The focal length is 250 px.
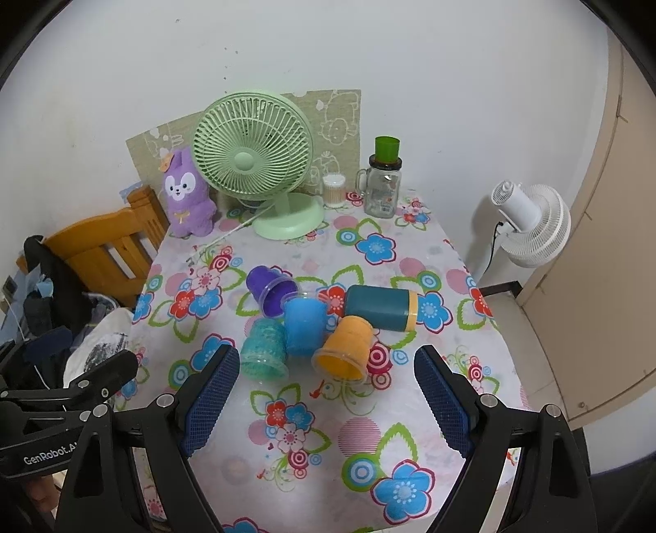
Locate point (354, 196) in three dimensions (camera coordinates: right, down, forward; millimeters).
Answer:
(75, -223, 645)

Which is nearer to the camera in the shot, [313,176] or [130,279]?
[313,176]

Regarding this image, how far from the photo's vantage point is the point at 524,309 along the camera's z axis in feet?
3.748

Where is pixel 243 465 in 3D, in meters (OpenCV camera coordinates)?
(-0.113, 0.253, 0.263)

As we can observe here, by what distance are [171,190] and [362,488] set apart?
68.2 cm

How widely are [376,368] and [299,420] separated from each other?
0.444ft

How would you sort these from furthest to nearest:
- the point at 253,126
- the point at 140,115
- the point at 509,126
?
the point at 509,126 → the point at 140,115 → the point at 253,126

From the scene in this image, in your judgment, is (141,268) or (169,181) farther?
(141,268)

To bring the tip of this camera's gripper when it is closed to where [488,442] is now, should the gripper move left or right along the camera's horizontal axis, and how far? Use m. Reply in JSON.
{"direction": "right", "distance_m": 0.047}

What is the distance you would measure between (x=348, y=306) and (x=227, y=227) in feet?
1.291

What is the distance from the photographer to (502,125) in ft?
1.698

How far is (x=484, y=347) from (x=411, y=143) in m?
0.526

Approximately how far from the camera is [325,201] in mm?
614

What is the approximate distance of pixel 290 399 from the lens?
32.8 cm

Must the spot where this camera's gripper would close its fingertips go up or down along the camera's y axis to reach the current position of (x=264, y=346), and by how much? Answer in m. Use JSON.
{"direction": "down", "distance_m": 0.050}

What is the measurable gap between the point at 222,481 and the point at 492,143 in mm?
1010

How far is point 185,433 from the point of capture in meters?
0.061

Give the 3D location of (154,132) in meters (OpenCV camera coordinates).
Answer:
(-0.423, -0.365, 0.433)

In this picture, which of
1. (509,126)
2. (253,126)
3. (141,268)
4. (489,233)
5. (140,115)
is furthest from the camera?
(489,233)

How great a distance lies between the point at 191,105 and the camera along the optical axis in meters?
0.414

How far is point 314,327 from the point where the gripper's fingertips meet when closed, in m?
0.223

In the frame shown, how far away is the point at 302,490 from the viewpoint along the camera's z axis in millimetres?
242

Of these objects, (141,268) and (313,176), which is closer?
(313,176)

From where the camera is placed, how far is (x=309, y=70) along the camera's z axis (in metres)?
0.409

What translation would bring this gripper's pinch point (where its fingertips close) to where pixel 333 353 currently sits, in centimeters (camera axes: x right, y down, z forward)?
(0.7, 5.2, 16.8)

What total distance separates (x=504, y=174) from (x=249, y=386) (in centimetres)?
95.0

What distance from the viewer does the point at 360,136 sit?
0.550m
